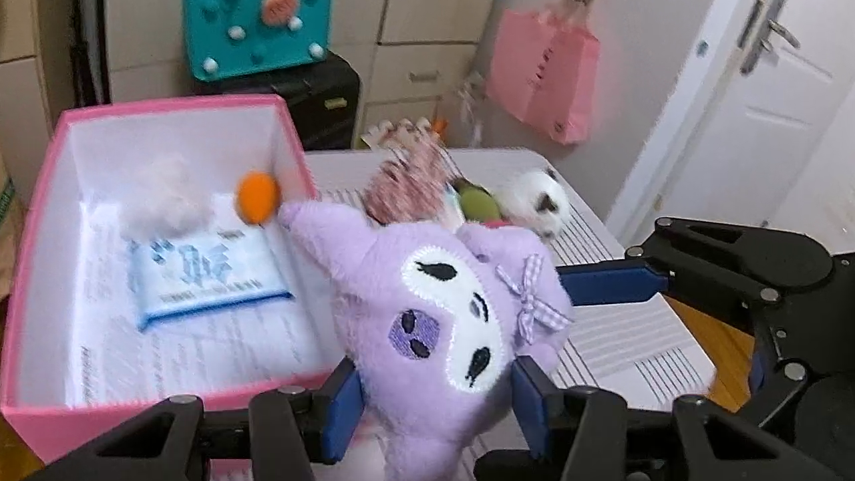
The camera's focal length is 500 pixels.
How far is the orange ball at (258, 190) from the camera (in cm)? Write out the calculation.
Real span ≈ 5.0 cm
Edge pixels: (255, 225), (260, 171)
Apparent span = √((260 - 255)² + (225 - 171)²) = 54 px
Distance = focal length · real span / apparent span = 500 · 5.0 / 54 = 46.3 cm
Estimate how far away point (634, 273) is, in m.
0.19
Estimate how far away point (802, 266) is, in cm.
16.1
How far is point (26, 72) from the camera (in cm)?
81.1
